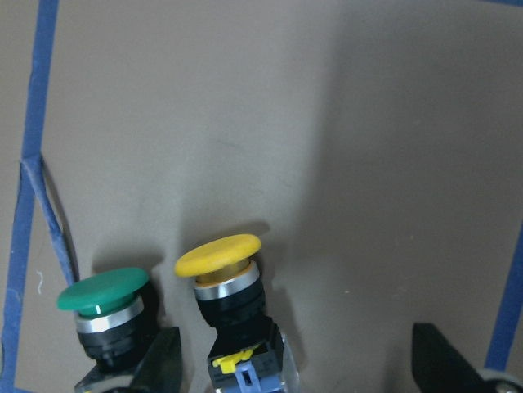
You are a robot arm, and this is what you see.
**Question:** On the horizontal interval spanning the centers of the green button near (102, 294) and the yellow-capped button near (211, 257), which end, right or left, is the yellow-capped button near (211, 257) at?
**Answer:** right

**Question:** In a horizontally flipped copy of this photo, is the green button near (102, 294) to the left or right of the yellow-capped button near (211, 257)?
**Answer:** right

